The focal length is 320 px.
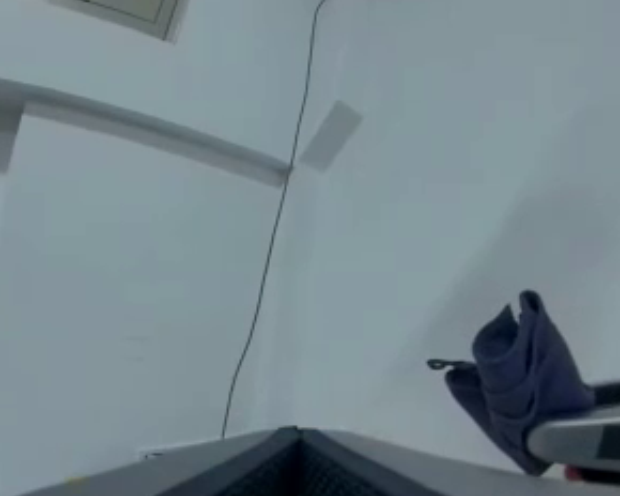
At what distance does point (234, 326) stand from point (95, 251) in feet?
1.265

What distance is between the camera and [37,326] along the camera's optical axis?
52.6 centimetres

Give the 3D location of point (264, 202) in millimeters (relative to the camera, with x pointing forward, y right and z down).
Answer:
(868, -124, -126)

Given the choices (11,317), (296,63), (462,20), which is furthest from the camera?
(296,63)

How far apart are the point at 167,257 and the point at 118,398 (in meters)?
0.351

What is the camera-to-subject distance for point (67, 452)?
0.535 metres

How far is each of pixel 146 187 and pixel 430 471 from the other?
2.467ft

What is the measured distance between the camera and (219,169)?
2.574 ft

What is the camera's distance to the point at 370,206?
2.588 feet

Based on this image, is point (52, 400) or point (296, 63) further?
point (296, 63)

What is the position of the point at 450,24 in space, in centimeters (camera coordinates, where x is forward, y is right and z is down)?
(69.3, 35.0, -56.0)

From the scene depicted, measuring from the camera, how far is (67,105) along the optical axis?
54.9cm

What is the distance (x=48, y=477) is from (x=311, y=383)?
0.699 m

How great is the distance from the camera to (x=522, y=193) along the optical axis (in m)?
0.536

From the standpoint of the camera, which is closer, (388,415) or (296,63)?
(388,415)

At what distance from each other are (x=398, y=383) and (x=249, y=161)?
0.659m

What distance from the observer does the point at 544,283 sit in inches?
19.13

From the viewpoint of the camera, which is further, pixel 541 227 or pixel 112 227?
pixel 112 227

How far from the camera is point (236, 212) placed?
0.815m

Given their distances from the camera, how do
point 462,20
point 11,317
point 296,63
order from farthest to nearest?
point 296,63 > point 462,20 > point 11,317

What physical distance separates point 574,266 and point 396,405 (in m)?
0.444

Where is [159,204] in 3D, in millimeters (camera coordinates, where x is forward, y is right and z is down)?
(693, -343, -104)

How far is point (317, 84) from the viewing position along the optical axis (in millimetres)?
865
